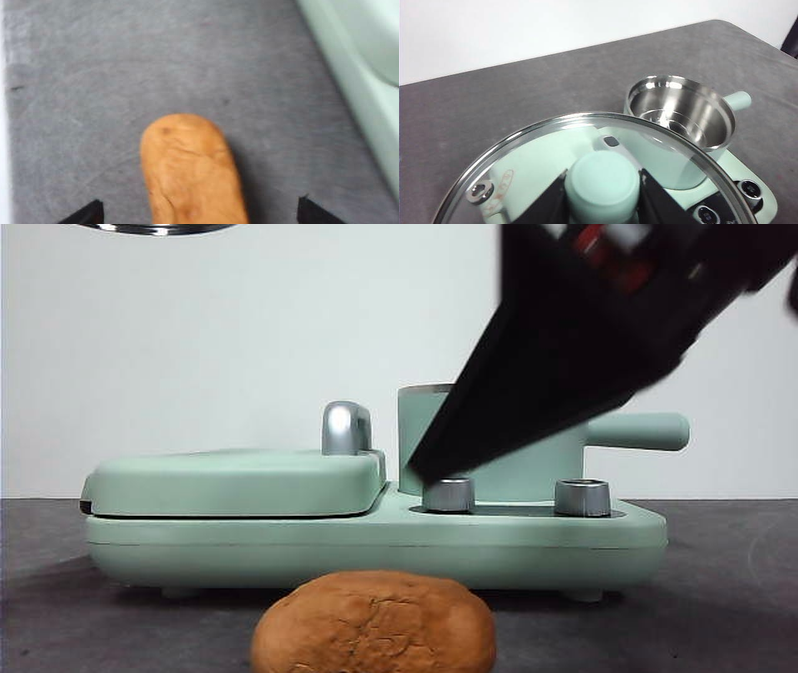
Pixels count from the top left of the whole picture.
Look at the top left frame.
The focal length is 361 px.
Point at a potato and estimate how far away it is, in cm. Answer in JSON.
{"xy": [194, 201], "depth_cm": 17.2}
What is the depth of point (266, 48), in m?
0.267
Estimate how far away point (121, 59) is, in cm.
26.4
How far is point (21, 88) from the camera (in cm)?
25.4
